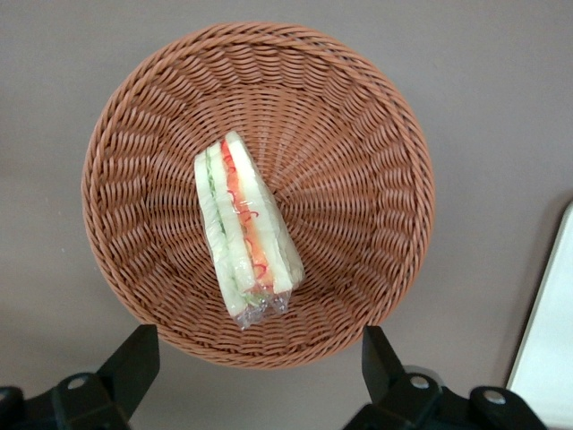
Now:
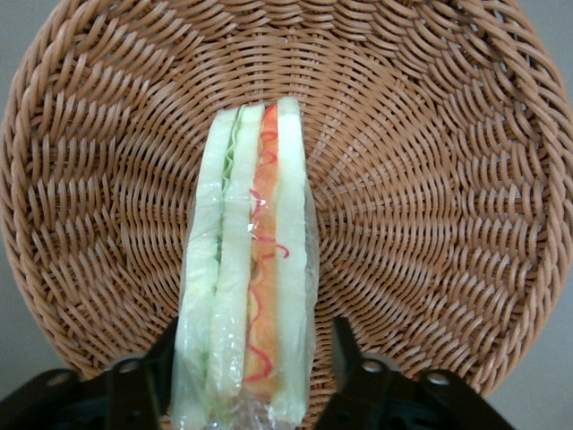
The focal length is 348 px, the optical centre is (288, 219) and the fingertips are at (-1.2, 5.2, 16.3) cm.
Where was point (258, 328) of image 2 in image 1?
[254, 254]
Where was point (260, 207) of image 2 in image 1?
[235, 197]
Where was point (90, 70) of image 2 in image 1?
[117, 164]
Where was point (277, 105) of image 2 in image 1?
[225, 139]
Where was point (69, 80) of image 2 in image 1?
[108, 174]
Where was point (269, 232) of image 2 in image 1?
[244, 207]
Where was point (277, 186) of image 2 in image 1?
[240, 183]
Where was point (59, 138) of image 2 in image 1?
[114, 209]
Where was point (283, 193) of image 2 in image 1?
[244, 185]
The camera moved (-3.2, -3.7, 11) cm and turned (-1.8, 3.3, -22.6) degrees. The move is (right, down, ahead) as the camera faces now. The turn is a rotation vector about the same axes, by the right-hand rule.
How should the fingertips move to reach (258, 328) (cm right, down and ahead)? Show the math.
Same point in image 1: (254, 254)
Lens distortion: small
Without the rotation = (254, 254) rotated by (1.8, -3.3, 22.6) degrees = (225, 224)
Disparity in y = 224 − 328 = -104 px
Pixels from centre = 224 − 219 = 5 px
Depth = (focal length × move down − pixels from centre × move ahead) ÷ disparity = (348 × (-3.7) − 5 × 11) ÷ (-104) = (-1287.6 − 55) ÷ (-104) = -1342.6 ÷ (-104) = 12.9 cm
Right of the camera = (x − centre x) × depth ÷ focal length = (258 − 288) × 12.9 ÷ 348 = -1.1 cm
Down from the camera = (y − centre y) × depth ÷ focal length = (328 − 219) × 12.9 ÷ 348 = 4.0 cm
From the fingertips = (right, down, depth) − fingertips = (-1.1, 4.0, 12.9) − (-1.2, 5.2, 16.3) = (0.1, -1.2, -3.4) cm
Would closing now pinch that exact spot? maybe
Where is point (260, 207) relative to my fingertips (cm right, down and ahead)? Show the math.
Same point in image 1: (235, 197)
Lens distortion: small
Without the rotation = (235, 197) rotated by (1.8, -3.3, 22.6) degrees = (229, 163)
Disparity in y = 163 − 207 = -44 px
Pixels from centre = 163 − 219 = -56 px
Depth = (focal length × move down − pixels from centre × move ahead) ÷ disparity = (348 × (-3.7) − (-56) × 11) ÷ (-44) = (-1287.6 − (-616)) ÷ (-44) = -671.6 ÷ (-44) = 15.3 cm
Right of the camera = (x − centre x) × depth ÷ focal length = (260 − 288) × 15.3 ÷ 348 = -1.2 cm
Down from the camera = (y − centre y) × depth ÷ focal length = (207 − 219) × 15.3 ÷ 348 = -0.5 cm
From the fingertips = (right, down, depth) − fingertips = (-1.2, -0.5, 15.3) − (-1.2, 5.2, 16.3) = (0.0, -5.7, -1.0) cm
Would closing now pinch that exact spot? no
